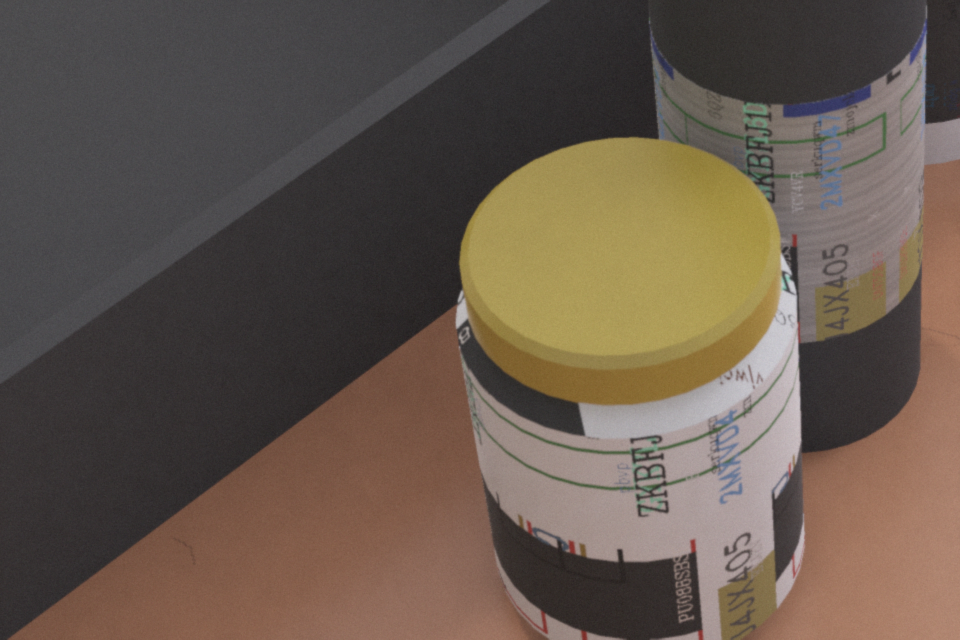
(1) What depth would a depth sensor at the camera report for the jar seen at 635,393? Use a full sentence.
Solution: The estimated depth of the jar seen at 635,393 from the camera is 53.5 centimetres.
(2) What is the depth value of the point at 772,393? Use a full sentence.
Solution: Along the camera's viewing axis, the point at 772,393 is 55.3 centimetres out.
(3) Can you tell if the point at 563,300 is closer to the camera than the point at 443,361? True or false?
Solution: true
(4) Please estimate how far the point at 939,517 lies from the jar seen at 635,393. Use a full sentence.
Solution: Taking depth into account, the point at 939,517 and the jar seen at 635,393 are 12.3 centimetres apart.
